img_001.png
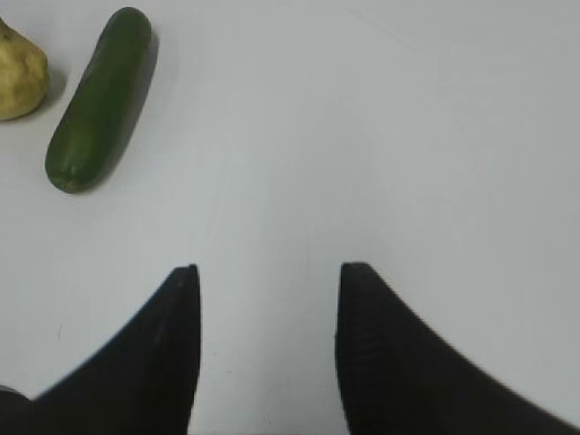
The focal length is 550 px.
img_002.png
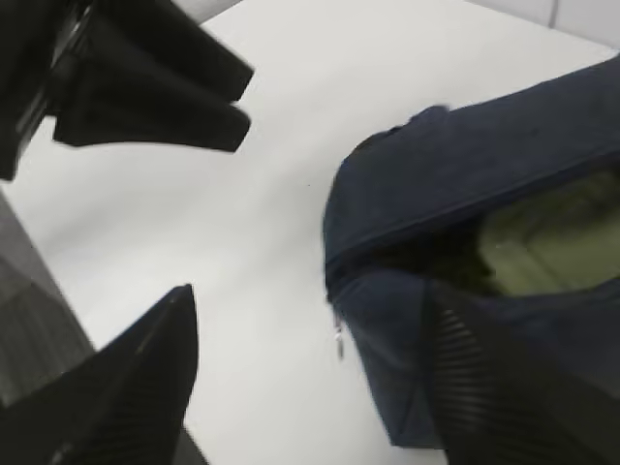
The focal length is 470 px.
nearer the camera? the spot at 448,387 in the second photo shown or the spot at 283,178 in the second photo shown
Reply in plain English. Comparing how far the spot at 448,387 in the second photo shown and the spot at 283,178 in the second photo shown are from the camera, the nearer is the spot at 448,387 in the second photo shown.
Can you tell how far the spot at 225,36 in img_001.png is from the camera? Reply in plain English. The camera depth at the spot at 225,36 in img_001.png is 481 millimeters.
